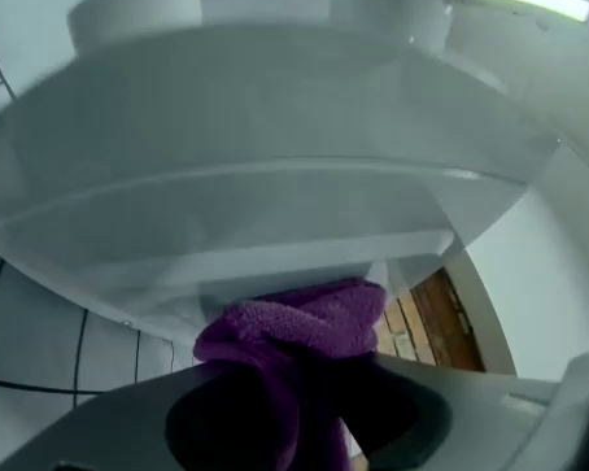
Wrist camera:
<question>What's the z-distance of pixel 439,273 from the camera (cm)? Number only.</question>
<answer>56.0</answer>
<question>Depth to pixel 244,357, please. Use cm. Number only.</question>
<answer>7.2</answer>
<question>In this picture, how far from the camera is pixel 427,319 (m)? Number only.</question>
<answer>0.465</answer>
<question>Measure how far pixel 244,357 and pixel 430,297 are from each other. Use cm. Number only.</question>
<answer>62.9</answer>
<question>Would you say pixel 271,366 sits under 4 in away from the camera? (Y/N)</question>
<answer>Y</answer>
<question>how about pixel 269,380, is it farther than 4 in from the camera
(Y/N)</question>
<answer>N</answer>
